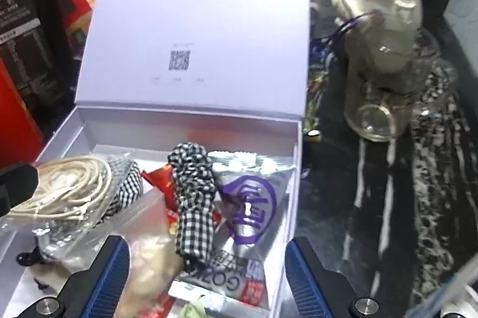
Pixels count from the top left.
The real-world width of the black-and-white checked cloth located at [188, 159] is close to 2.6 centimetres.
Of the black-and-white checked cloth located at [188, 159] and the lilac gift box, the more distant from the viewpoint is the lilac gift box.
